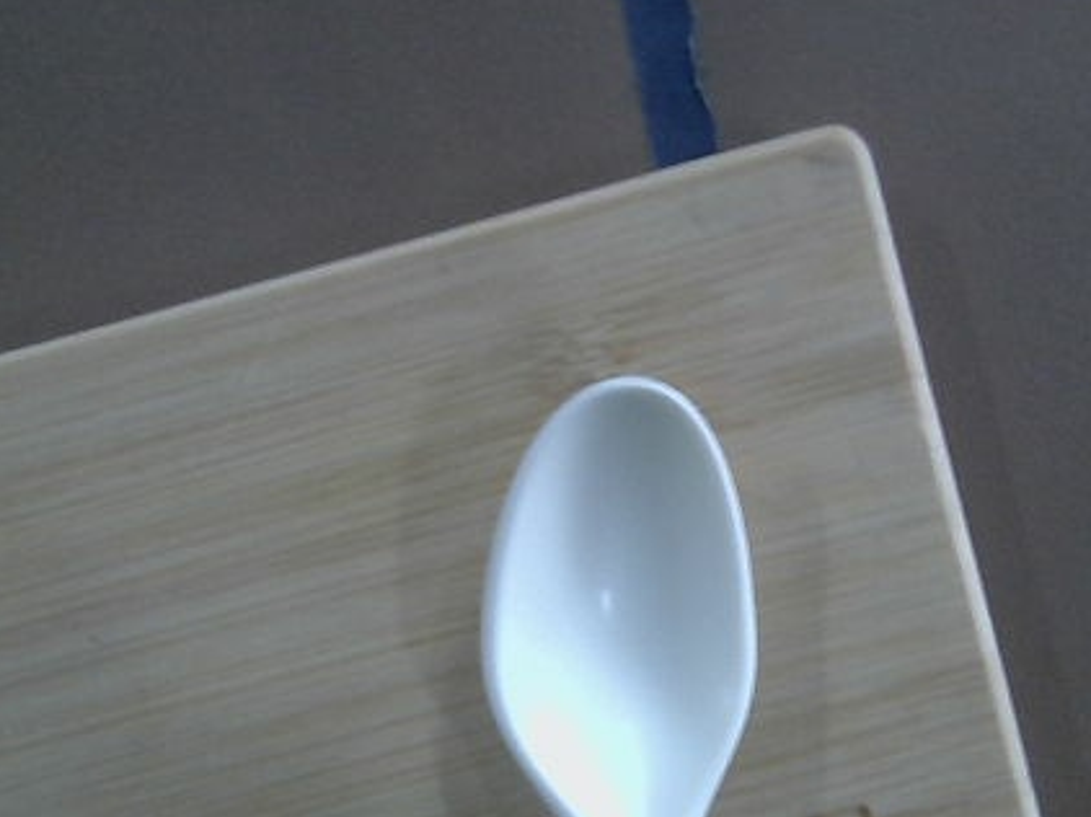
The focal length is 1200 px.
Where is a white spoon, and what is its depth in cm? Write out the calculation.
Pixel: (619, 595)
Opposite edges: (513, 752), (732, 752)
Size in the image = 732 - 513 = 219 px
Actual size ~ 2.6 cm
Distance = focal length * actual size / size in the image = 1200 * 2.6 / 219 = 14.2 cm
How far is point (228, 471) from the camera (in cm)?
16.1
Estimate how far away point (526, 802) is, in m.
0.159
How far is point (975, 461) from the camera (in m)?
0.169
